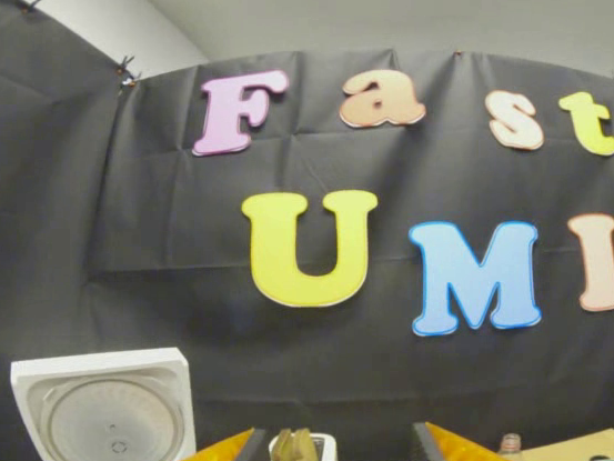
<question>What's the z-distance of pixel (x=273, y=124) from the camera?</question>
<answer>Estimated at 1.105 m.</answer>
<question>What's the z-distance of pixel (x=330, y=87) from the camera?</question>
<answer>Estimated at 1.112 m.</answer>
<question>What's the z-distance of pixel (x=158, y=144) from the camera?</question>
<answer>Estimated at 1.139 m.</answer>
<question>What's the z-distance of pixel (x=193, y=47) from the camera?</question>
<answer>Estimated at 2.528 m.</answer>
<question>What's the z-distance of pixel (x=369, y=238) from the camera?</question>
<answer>Estimated at 0.964 m.</answer>
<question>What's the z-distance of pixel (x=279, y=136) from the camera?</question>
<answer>Estimated at 1.091 m.</answer>
